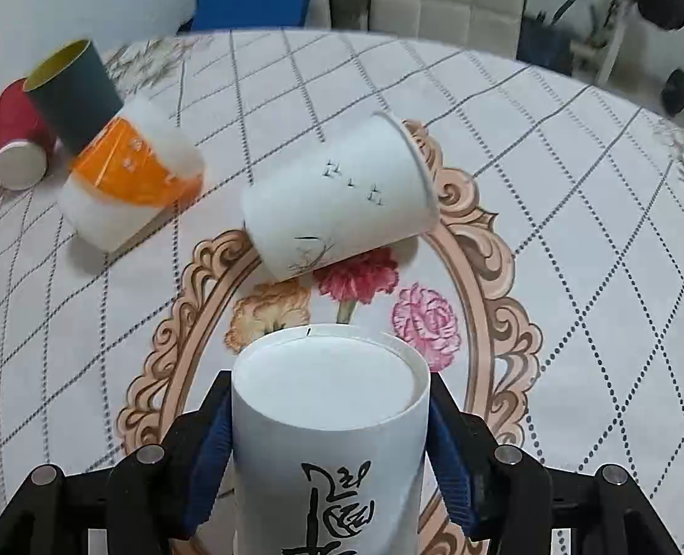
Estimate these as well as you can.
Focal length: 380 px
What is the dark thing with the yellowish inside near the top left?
It is a dark greenish-grey cup tipped over on its side.
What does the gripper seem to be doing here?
It seems to be picking up or placing a paper cup on a table where other cups are lying around.
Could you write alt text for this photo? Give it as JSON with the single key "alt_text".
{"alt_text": "A black and blue gripper holds an upside-down white paper cup over a patterned tablecloth, with other cups lying on their sides nearby."}
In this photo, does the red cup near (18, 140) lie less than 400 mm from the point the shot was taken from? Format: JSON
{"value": true}
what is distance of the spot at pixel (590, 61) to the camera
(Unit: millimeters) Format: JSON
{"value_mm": 1398}
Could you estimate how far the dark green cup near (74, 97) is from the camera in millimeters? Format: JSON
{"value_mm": 210}
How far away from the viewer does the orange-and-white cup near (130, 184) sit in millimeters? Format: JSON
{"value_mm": 192}
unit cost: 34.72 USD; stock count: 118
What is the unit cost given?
The unit cost is 34.72 USD.
